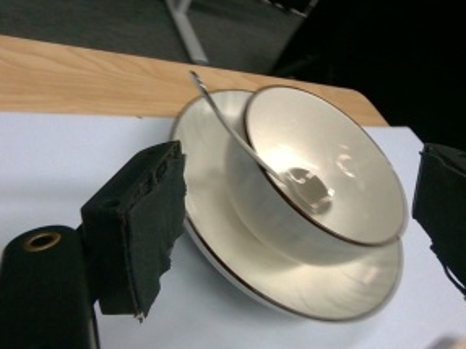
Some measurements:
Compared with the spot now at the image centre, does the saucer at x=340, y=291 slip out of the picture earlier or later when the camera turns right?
Later.
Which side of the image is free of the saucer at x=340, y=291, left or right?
Left.
